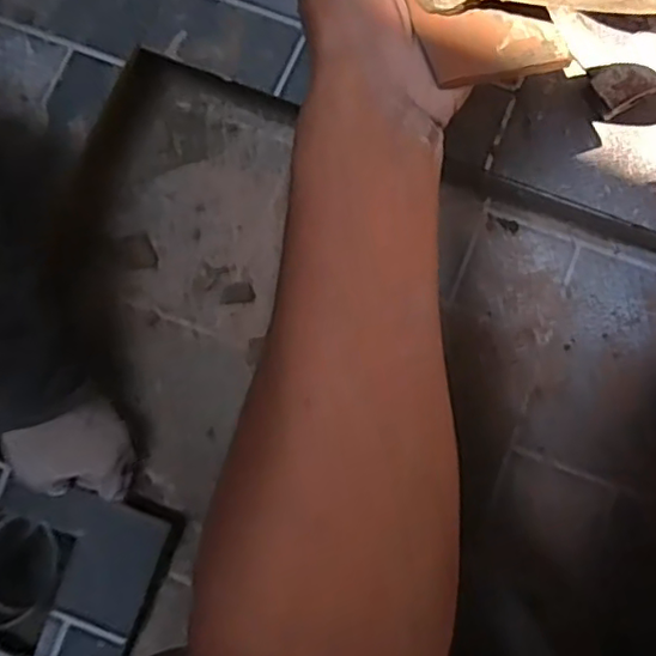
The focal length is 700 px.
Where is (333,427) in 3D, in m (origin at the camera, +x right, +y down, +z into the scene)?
(0.006, 0.037, 0.306)

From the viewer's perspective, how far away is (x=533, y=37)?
319 millimetres

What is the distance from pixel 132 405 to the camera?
2.472 ft

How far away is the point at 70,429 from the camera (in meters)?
0.69

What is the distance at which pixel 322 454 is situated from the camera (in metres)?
0.30

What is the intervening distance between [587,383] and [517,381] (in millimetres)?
65

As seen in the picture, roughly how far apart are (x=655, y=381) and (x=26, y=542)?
64.1 centimetres

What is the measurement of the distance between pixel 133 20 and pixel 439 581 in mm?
581

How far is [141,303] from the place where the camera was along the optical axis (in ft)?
2.47

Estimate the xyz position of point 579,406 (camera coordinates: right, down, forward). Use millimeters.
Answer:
(236, 73, 645)

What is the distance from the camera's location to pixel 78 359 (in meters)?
0.66

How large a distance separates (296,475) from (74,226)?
1.668ft

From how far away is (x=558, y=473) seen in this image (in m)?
0.65

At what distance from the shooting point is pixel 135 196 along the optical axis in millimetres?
751

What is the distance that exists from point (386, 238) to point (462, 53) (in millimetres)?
99

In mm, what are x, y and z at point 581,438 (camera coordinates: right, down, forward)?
(236, 102, 647)

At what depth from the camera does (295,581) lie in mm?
296

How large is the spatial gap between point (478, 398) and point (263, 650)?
0.41 meters
